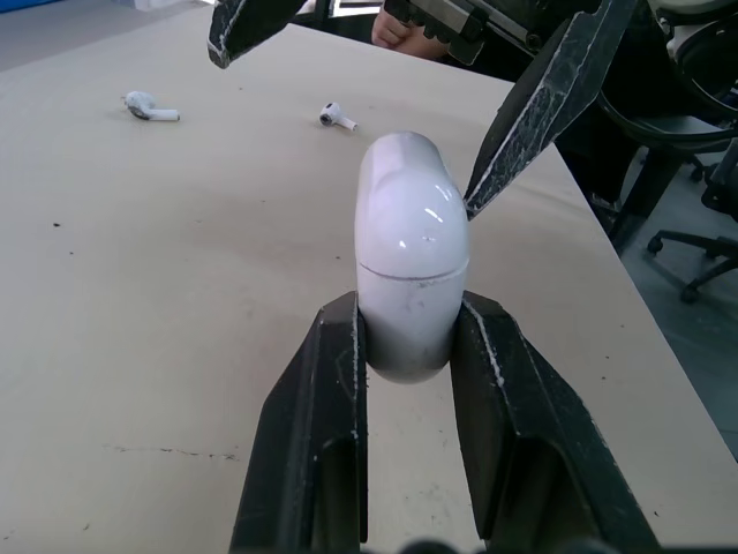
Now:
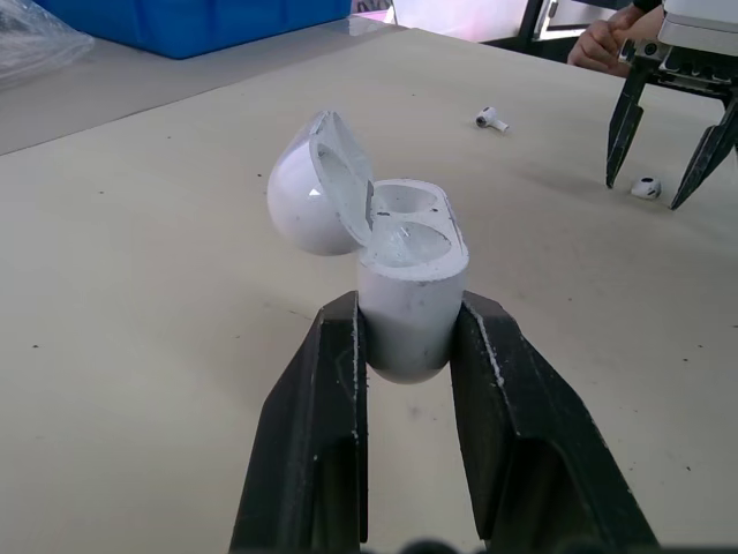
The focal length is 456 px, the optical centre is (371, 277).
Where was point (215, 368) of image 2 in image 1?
out of view
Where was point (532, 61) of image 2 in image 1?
[351, 45]
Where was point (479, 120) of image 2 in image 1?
[323, 118]
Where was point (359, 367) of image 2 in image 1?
on the gripper
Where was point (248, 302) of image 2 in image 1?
[97, 458]
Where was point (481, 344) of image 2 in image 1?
on the gripper
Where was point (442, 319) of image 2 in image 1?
on the gripper
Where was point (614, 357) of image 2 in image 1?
hidden
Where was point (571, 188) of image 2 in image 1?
hidden
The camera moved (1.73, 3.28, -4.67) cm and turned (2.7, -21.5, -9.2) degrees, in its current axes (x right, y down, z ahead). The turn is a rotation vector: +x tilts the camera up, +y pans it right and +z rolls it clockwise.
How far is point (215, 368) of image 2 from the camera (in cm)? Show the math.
Same point in image 1: out of view, so can't triangulate
Depth by eye ≈ 14.8 cm
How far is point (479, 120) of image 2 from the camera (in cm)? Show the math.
Same point in image 1: (323, 118)
Lens distortion: small
Corrected for the turn = (323, 118) rotated by (-2.7, 21.5, 9.2) degrees = (522, 144)
Disparity in x = 522 − 479 = 43 px
Pixels from centre = 522 − 371 = 151 px
Depth = (focal length × move right − pixels from centre × move ahead) ÷ disparity = (456 × 1.73 − 151 × (-4.67)) ÷ 43 = (788.88 − (-705.17)) ÷ 43 = 1494.05 ÷ 43 = 34.7 cm
